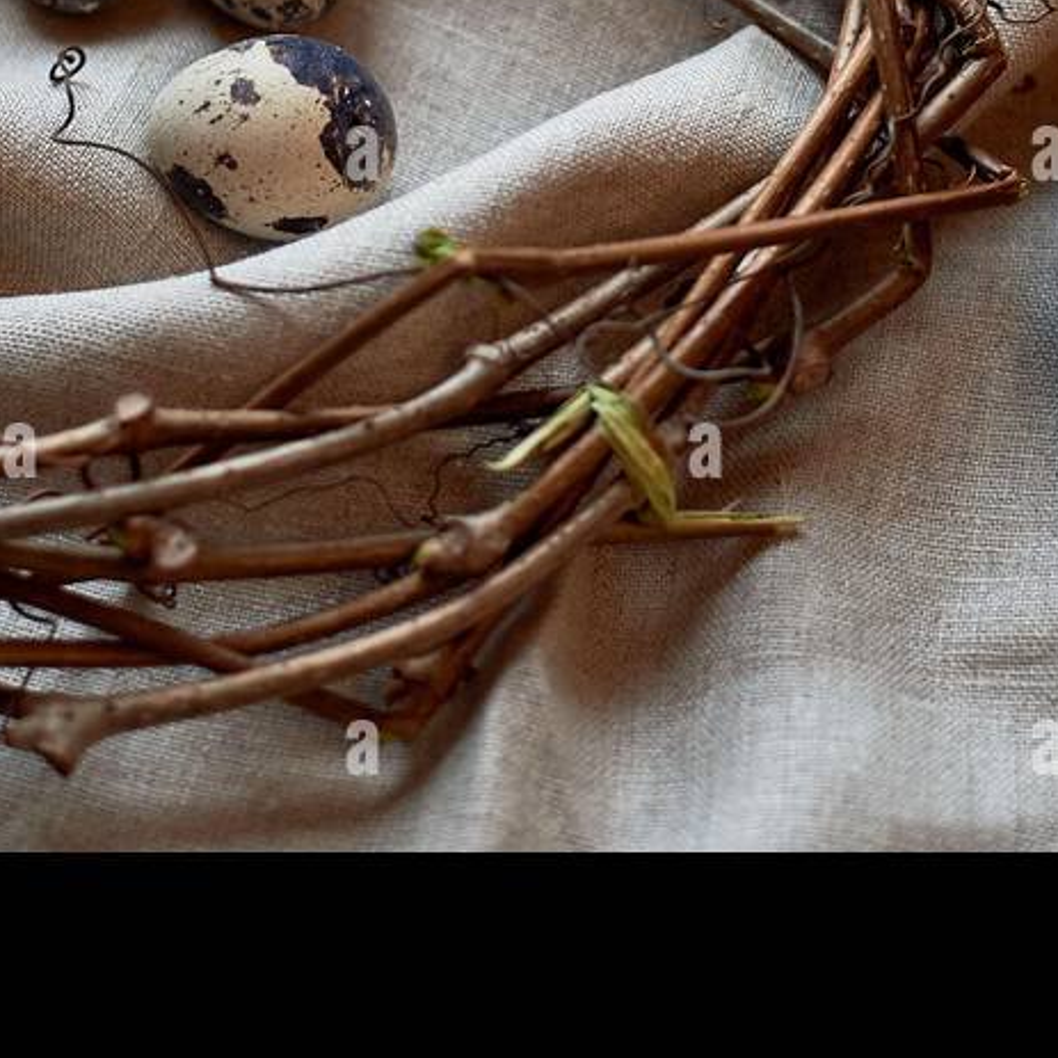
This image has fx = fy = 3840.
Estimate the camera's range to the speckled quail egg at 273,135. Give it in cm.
Looks like 48.9cm.
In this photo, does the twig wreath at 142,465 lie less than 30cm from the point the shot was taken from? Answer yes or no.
No.
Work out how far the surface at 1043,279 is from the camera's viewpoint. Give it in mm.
I'd say 513mm.
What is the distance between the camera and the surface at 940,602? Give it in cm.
Roughly 48.9cm.
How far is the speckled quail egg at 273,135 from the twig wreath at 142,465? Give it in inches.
roughly 1.8in
